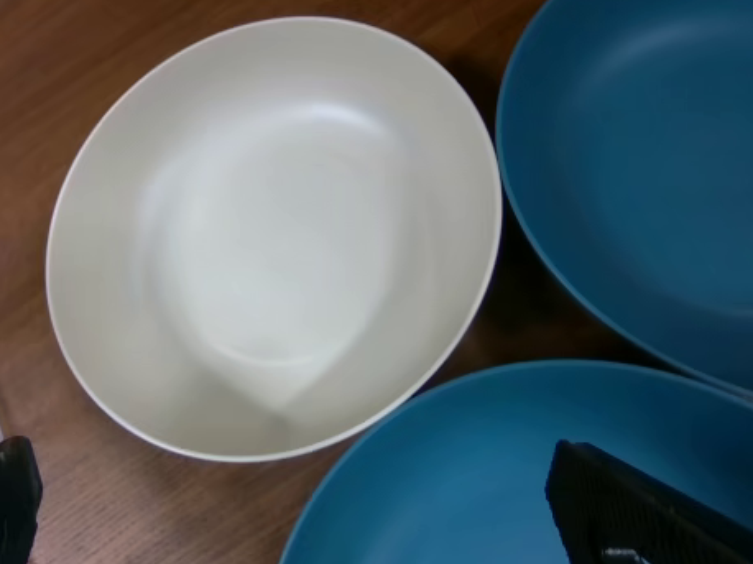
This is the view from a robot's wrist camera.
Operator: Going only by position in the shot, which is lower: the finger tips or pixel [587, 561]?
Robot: pixel [587, 561]
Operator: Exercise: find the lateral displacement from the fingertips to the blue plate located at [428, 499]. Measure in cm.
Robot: 4.6 right
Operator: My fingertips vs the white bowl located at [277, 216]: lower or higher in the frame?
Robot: lower
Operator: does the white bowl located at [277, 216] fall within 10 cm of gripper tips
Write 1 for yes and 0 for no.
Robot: 0
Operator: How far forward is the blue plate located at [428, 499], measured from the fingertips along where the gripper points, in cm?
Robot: 7.9
